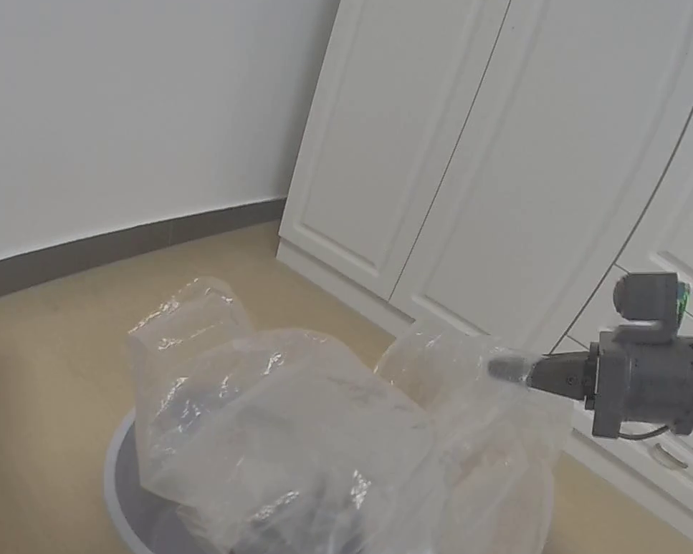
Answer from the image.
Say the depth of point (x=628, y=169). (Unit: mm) 613
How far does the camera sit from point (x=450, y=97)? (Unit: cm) 75.4
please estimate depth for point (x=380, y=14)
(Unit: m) 0.771
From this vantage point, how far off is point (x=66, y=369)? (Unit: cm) 56.1
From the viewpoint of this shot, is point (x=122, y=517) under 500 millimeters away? yes
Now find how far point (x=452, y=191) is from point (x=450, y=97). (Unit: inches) 8.0
